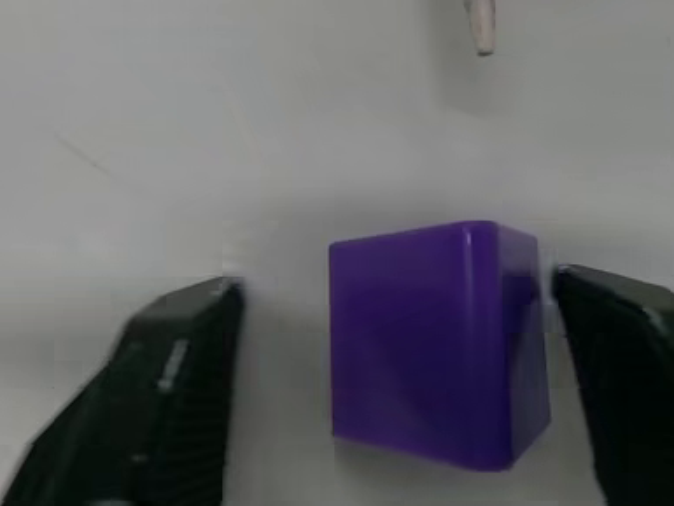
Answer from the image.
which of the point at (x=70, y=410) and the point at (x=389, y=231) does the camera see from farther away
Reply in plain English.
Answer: I think the point at (x=389, y=231).
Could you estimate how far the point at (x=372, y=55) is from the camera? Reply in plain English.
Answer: It's 0.107 m away.
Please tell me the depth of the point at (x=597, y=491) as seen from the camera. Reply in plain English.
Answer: Roughly 0.096 m from the viewpoint.
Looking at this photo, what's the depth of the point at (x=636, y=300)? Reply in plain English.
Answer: The point at (x=636, y=300) sits about 0.085 m away.
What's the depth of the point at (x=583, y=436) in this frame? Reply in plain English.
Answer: Estimated at 0.098 m.
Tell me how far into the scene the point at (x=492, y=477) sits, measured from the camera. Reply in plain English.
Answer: The point at (x=492, y=477) sits about 0.098 m away.
